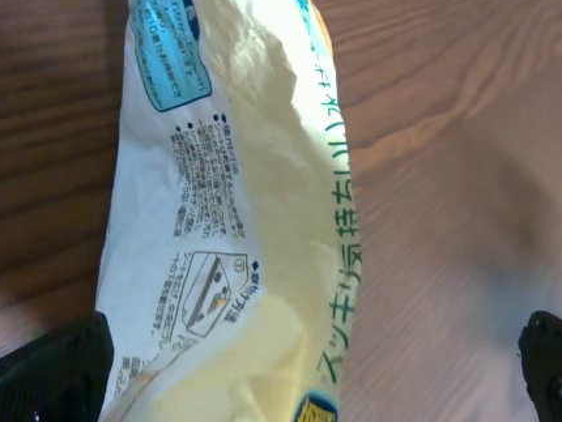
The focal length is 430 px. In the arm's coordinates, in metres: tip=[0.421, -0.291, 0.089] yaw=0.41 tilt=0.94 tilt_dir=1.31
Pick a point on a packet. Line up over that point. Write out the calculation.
Packet: at (229, 278)
Spot straight below the gripper: (308, 337)
Offset right in the image: about -0.008 m
Offset up in the image: about 0.012 m
Image right, in the arm's axes = (cos(yaw), sin(yaw)) = (cos(0.41), sin(0.41)) = (0.917, 0.399)
Image up, in the arm's axes = (-sin(yaw), cos(yaw)) = (-0.399, 0.917)
Move = offset right * image right + offset up * image up = -0.008 * (0.917, 0.399) + 0.012 * (-0.399, 0.917) = (-0.012, 0.008) m
New position = tip + move = (0.421, -0.291) + (-0.012, 0.008) = (0.409, -0.283) m
Distance to move = sqrt((-0.012)^2 + 0.008^2) = 0.014 m
Already lined up (within 0.02 m)? 0.014 < 0.02, so yes
